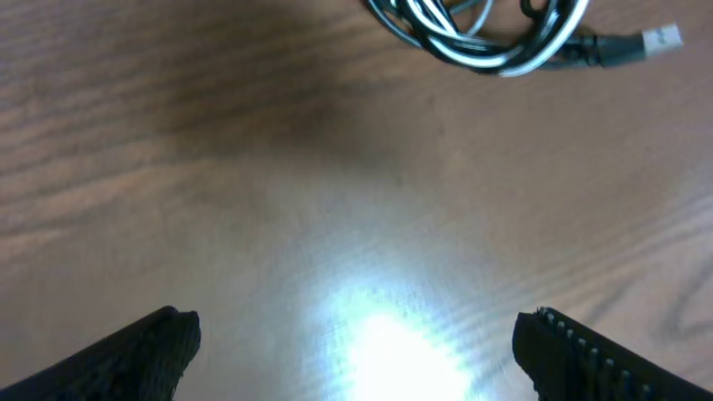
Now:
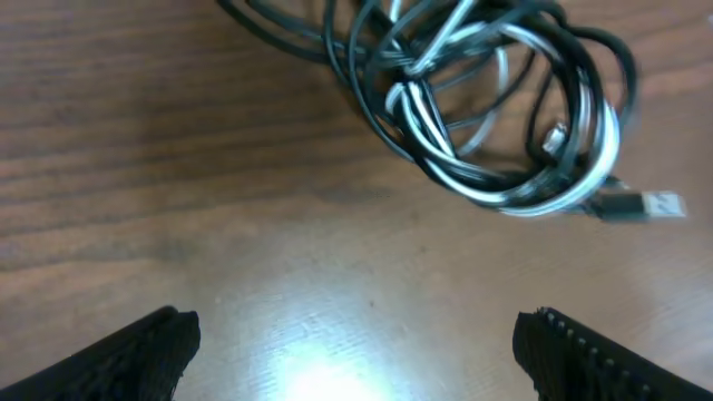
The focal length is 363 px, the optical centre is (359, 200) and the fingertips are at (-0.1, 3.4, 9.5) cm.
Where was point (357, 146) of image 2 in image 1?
[370, 43]
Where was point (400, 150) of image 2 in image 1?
[408, 38]
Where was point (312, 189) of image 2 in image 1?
[334, 86]
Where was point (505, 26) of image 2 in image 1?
out of view
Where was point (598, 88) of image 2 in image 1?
out of view
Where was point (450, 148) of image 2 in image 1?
[452, 26]
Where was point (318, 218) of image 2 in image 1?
[341, 112]
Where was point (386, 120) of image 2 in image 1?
[392, 13]
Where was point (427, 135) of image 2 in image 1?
[429, 16]
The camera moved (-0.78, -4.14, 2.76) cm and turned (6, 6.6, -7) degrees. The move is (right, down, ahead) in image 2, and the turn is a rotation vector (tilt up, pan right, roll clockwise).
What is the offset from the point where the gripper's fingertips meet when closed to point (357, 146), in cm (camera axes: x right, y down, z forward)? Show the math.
In image 1: (370, 43)
Lens distortion: small
Without the rotation = (370, 43) rotated by (-6, -6.6, 7) degrees = (345, 86)
Shift in y = 86 − 146 = -60 px
Pixels from centre = 86 − 200 = -114 px
Depth = (focal length × move down − pixels from centre × move ahead) ÷ shift = (363 × (-4.14) − (-114) × 2.76) ÷ (-60) = (-1502.82 − (-314.64)) ÷ (-60) = -1188.18 ÷ (-60) = 19.8 cm
Right of the camera = (x − centre x) × depth ÷ focal length = (357 − 359) × 19.8 ÷ 363 = -0.1 cm
Down from the camera = (y − centre y) × depth ÷ focal length = (146 − 200) × 19.8 ÷ 363 = -2.9 cm
Offset = (right, down, depth) − fingertips = (-0.1, -2.9, 19.8) − (-0.1, 3.4, 9.5) = (0.0, -6.3, 10.3) cm
Would the fingertips close on that exact spot? no
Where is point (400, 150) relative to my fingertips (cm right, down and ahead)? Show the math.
In image 1: (408, 38)
Lens distortion: small
Without the rotation = (408, 38) rotated by (-6, -6.6, 7) degrees = (381, 87)
Shift in y = 87 − 150 = -63 px
Pixels from centre = 87 − 200 = -113 px
Depth = (focal length × move down − pixels from centre × move ahead) ÷ shift = (363 × (-4.14) − (-113) × 2.76) ÷ (-63) = (-1502.82 − (-311.88)) ÷ (-63) = -1190.94 ÷ (-63) = 18.9 cm
Right of the camera = (x − centre x) × depth ÷ focal length = (400 − 359) × 18.9 ÷ 363 = 2.1 cm
Down from the camera = (y − centre y) × depth ÷ focal length = (150 − 200) × 18.9 ÷ 363 = -2.6 cm
Offset = (right, down, depth) − fingertips = (2.1, -2.6, 18.9) − (-0.1, 3.4, 9.5) = (2.2, -6.0, 9.4) cm
Would the fingertips close on that exact spot? no
